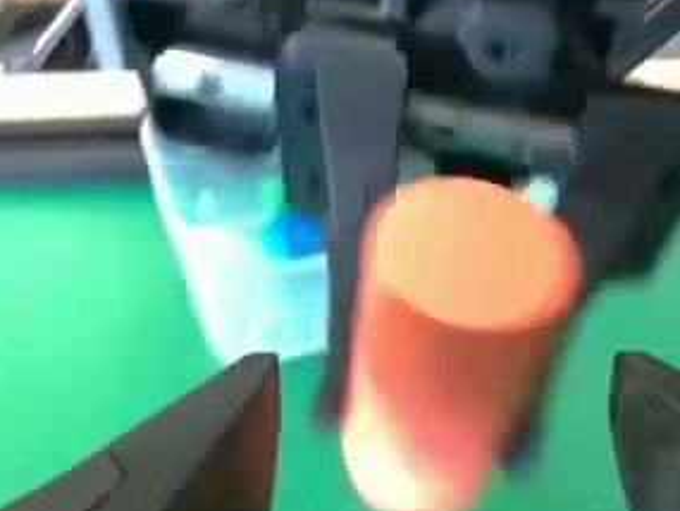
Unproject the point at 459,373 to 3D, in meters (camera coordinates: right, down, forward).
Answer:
(0.015, 0.015, 0.098)

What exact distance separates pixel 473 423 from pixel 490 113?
0.092 metres

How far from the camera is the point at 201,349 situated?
0.379m

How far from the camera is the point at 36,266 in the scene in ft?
1.463

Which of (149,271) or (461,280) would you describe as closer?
(461,280)

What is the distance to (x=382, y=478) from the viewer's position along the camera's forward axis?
0.119 m

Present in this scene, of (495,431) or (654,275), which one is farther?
(654,275)

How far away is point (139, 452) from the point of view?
7.4cm

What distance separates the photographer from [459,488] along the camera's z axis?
4.62 inches

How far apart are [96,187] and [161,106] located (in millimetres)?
334

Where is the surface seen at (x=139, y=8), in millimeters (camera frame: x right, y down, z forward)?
(-46, -57, 181)

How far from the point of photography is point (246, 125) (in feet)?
0.634

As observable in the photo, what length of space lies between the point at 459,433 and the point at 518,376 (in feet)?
0.043

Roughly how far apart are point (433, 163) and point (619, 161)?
0.044m

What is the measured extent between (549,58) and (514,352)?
98 millimetres

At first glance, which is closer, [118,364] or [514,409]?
[514,409]

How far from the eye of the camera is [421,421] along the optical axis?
0.106m

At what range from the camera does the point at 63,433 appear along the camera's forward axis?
0.341 metres

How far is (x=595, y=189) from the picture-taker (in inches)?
6.20

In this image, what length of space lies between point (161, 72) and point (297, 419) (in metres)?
0.192

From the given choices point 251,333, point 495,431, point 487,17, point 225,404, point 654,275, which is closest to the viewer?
point 225,404

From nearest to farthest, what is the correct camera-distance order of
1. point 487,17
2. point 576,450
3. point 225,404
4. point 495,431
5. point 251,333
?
point 225,404
point 495,431
point 487,17
point 576,450
point 251,333

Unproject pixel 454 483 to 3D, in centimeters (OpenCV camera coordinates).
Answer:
(1.7, 3.5, 11.6)
